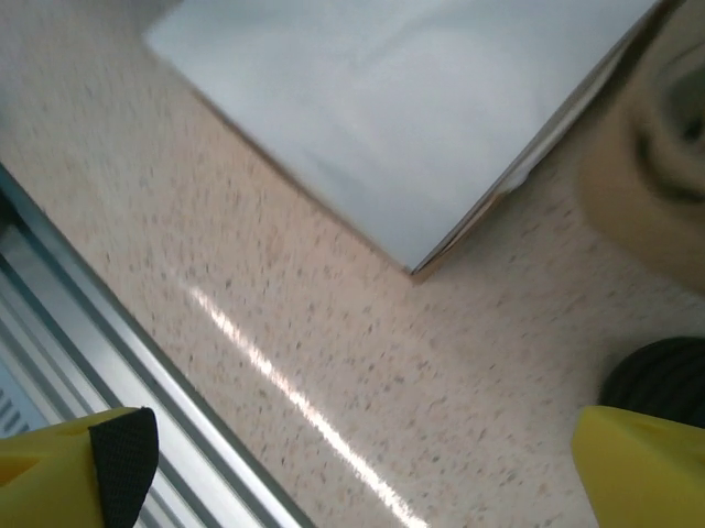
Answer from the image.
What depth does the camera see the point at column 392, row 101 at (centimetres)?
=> around 21 cm
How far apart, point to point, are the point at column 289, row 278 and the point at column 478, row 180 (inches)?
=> around 5 in
